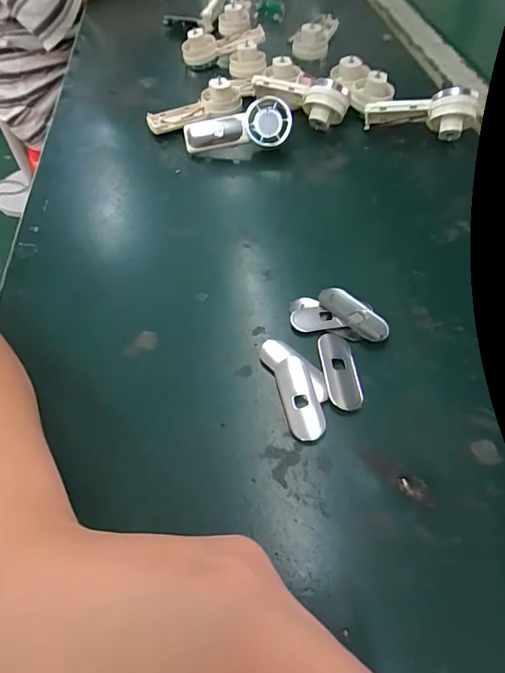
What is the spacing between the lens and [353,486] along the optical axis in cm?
21.6

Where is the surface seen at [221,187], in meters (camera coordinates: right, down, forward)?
(-0.027, -0.129, 0.379)

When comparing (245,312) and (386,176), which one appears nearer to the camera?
(245,312)

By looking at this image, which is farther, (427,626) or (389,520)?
(389,520)

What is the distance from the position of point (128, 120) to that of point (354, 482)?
402 mm

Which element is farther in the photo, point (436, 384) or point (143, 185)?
point (143, 185)

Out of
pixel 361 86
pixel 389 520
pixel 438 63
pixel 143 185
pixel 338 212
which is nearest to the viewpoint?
pixel 389 520

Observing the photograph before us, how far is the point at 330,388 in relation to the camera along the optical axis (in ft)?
0.802

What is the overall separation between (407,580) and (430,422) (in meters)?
0.079

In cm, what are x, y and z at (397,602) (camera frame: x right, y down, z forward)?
(6.2, 11.3, 18.7)

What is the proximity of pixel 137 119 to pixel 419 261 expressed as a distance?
0.310 meters

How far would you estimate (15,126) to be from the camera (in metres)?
0.841

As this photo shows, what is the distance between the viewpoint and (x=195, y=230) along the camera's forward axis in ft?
1.106

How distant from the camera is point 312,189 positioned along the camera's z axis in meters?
0.365

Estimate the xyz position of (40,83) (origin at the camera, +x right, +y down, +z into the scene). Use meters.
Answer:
(-0.374, -0.447, 0.777)

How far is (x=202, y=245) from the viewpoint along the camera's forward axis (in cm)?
32.6

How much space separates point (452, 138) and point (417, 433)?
0.287 meters

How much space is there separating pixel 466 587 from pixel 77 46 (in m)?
0.773

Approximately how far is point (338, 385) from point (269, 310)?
0.071m

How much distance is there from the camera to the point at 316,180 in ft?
1.224

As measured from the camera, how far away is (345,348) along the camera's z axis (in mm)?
264

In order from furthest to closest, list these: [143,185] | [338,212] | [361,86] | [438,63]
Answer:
1. [438,63]
2. [361,86]
3. [143,185]
4. [338,212]

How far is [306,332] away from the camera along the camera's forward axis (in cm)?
27.3
